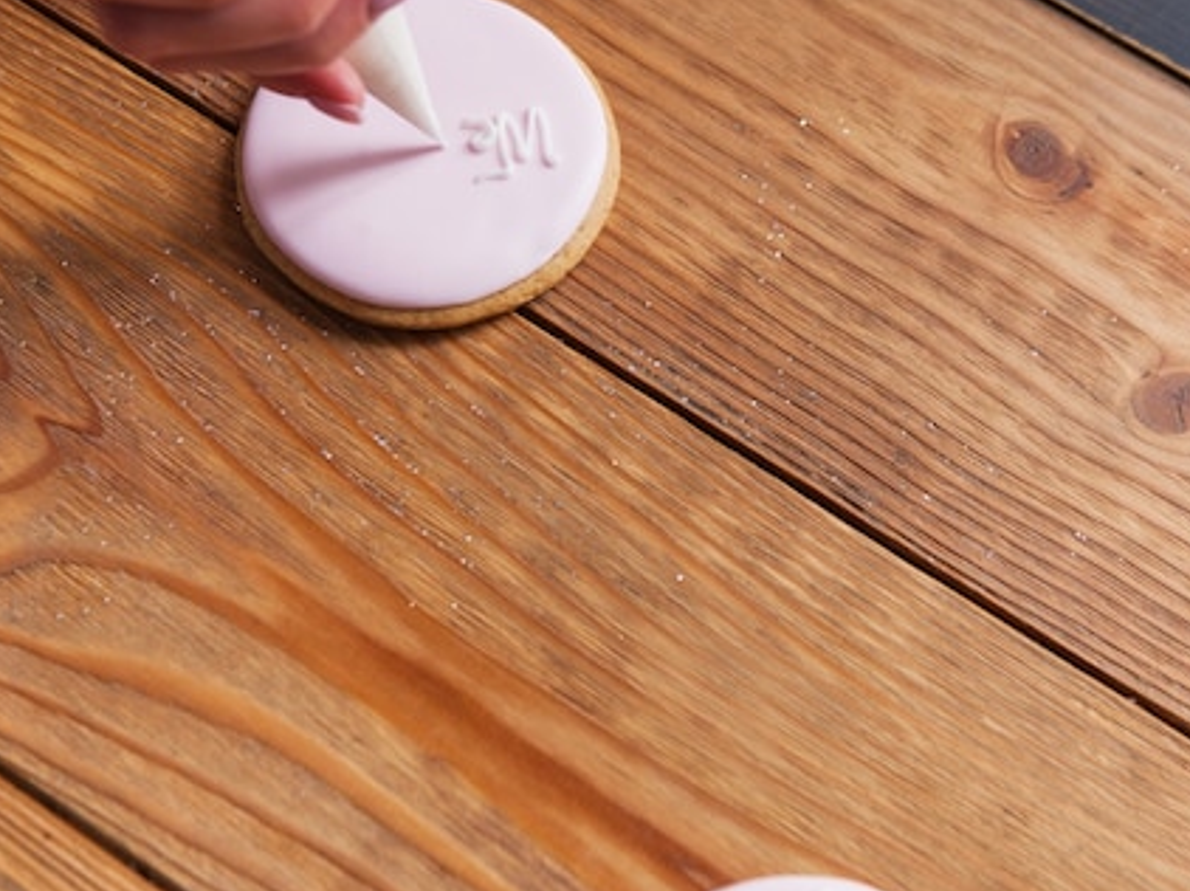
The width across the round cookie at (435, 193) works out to 76 mm.
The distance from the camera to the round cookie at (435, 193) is 562 mm.
